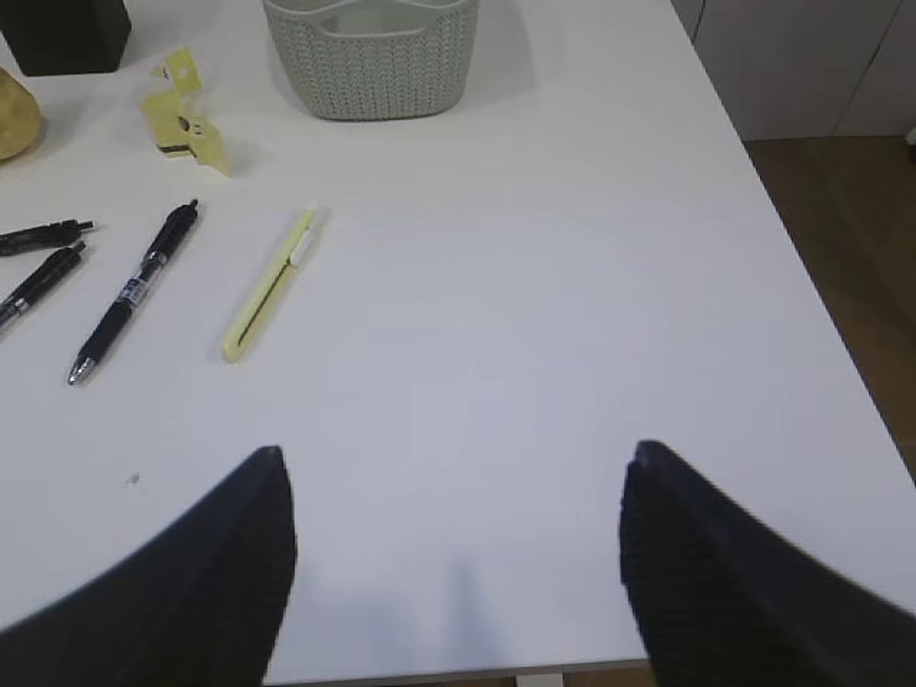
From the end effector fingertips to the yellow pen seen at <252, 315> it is 305 mm.
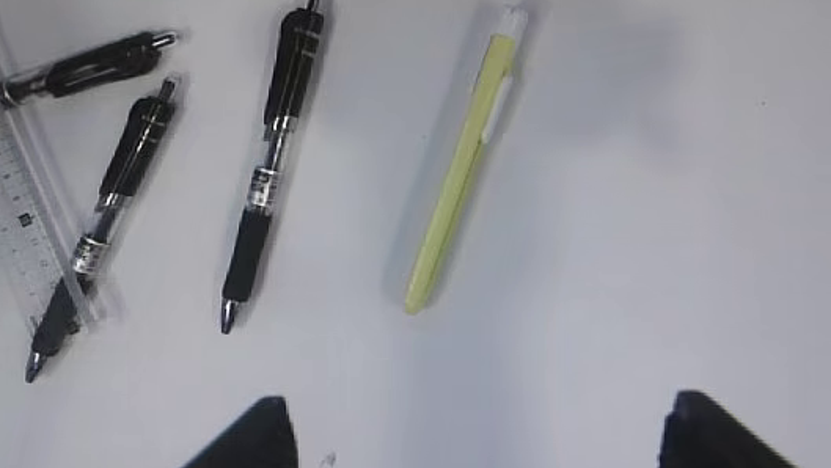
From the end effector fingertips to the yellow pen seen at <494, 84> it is 200 mm.
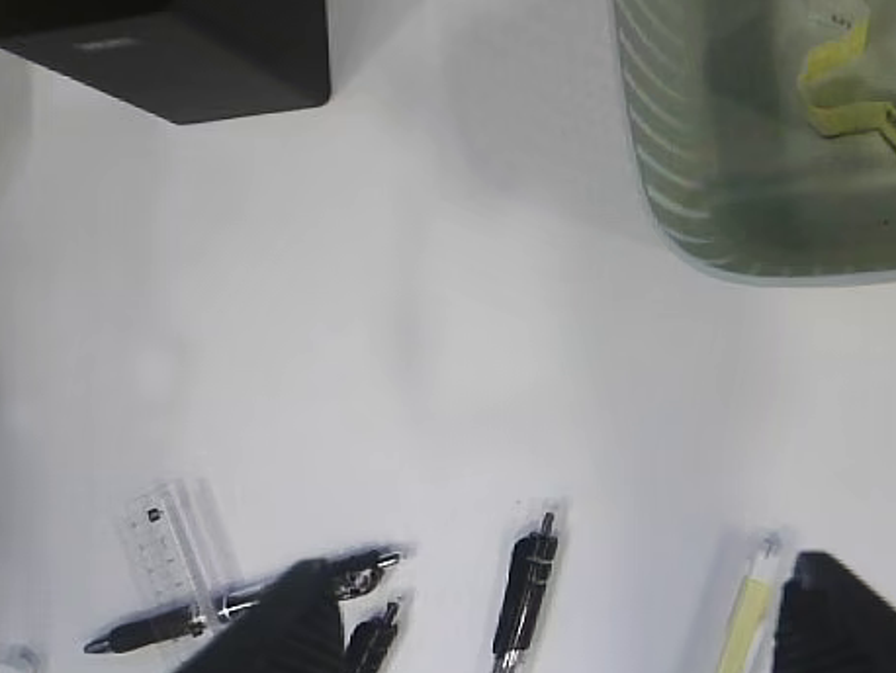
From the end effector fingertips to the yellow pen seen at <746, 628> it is 232 mm.
